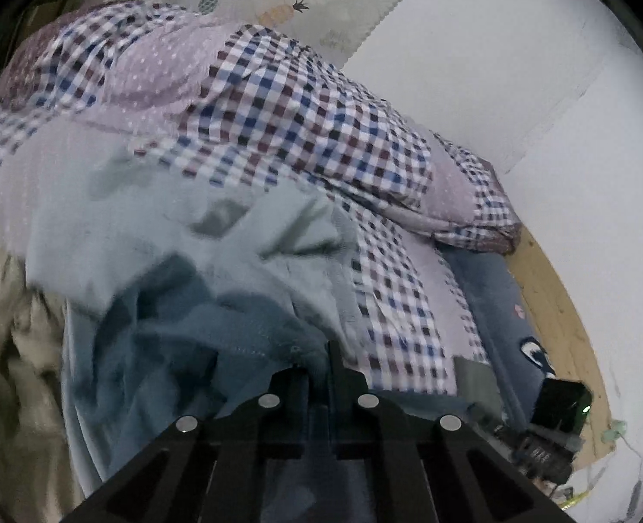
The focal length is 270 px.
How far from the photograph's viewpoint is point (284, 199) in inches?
14.69

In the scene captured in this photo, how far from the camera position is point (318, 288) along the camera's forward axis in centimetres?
34.1

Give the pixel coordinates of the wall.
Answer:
(515, 67)

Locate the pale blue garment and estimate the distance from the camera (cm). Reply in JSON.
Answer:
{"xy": [182, 257], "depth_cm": 22.6}

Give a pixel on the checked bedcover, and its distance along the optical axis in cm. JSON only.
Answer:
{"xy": [398, 326], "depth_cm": 50.0}

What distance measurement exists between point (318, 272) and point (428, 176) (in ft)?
1.711

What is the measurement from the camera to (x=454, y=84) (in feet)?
2.864

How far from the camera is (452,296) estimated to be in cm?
81.4

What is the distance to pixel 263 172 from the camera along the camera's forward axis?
0.533 meters

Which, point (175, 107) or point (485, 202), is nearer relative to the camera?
point (175, 107)

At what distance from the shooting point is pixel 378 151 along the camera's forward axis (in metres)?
0.620

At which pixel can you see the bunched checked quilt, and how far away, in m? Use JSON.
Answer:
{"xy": [303, 110], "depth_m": 0.515}

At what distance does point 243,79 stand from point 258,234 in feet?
1.216

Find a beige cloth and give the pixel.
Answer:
(14, 348)

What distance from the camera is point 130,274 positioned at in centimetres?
19.9

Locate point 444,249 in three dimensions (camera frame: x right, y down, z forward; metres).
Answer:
(0.515, -0.056, 1.030)

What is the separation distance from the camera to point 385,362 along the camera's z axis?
1.339 ft

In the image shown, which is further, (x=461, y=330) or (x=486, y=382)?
(x=461, y=330)

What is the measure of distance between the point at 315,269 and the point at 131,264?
0.256m

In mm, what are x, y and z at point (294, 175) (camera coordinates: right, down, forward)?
(-61, -199, 591)

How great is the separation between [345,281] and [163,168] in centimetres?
32.1
